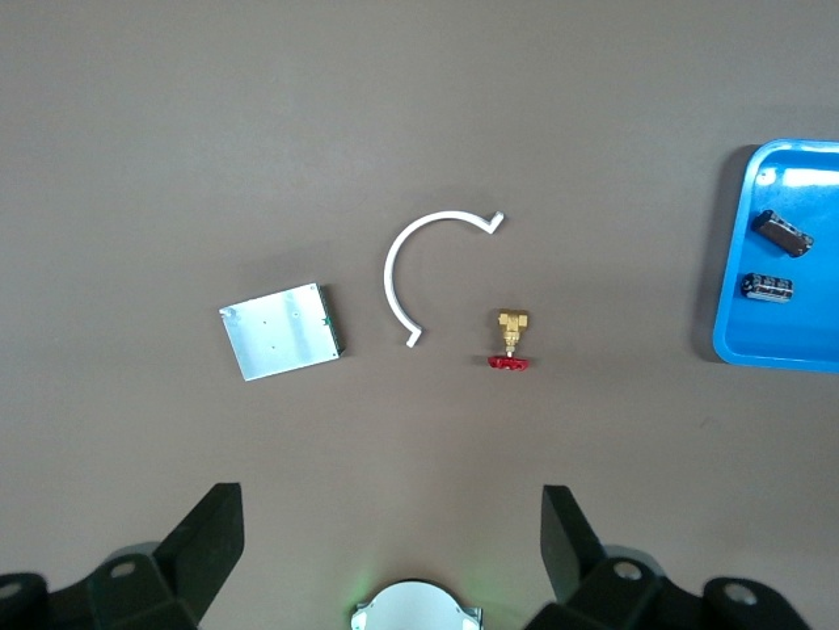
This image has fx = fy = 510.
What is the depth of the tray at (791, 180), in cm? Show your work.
Actual span ≈ 26.4 cm
Edges: (776, 141), (776, 366)
Span in pixels = 366 - 141 = 225 px
Distance from the camera = focal length * actual span / span in pixels = 510 * 26.4 / 225 = 59.8 cm
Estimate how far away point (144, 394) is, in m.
0.707
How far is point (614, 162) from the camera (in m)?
0.607
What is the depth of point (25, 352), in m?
0.703
